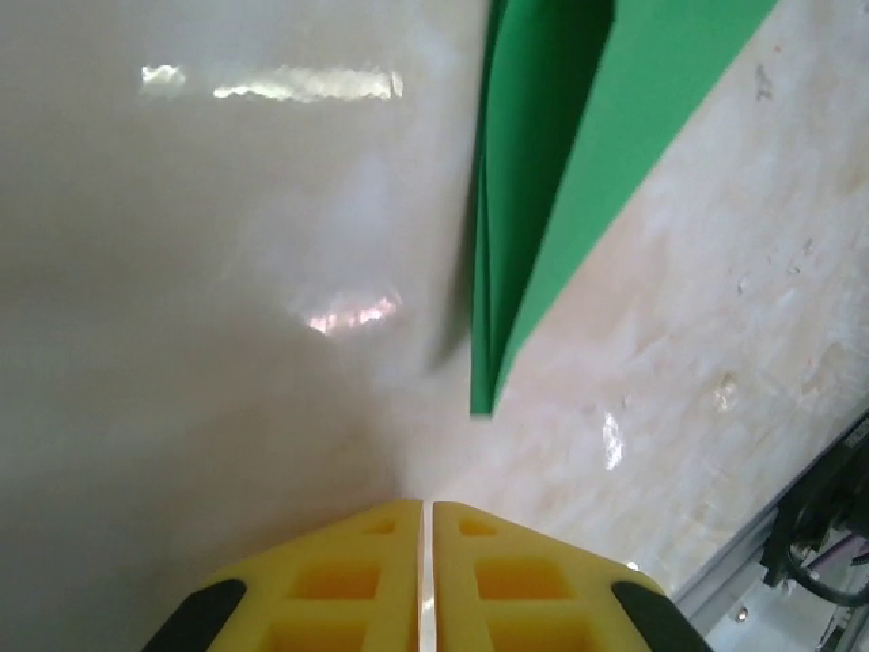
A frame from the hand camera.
Question: Tell me if the green paper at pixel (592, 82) is further right than the fingers.
Answer: yep

Question: What's the range from the camera to the green paper? (Unit: m)
Answer: It's about 0.082 m away.

